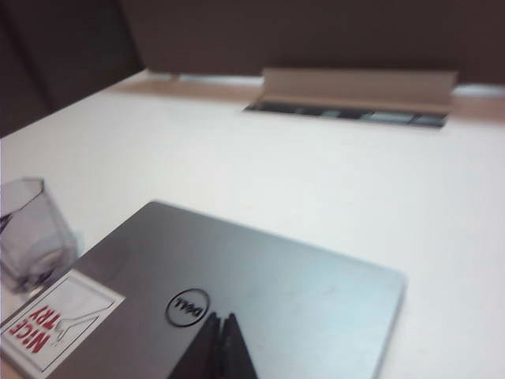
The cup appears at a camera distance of 370 mm.
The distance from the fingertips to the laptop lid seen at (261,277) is 247 mm.
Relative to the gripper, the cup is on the left.
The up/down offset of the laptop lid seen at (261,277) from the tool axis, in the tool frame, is 167 mm down.
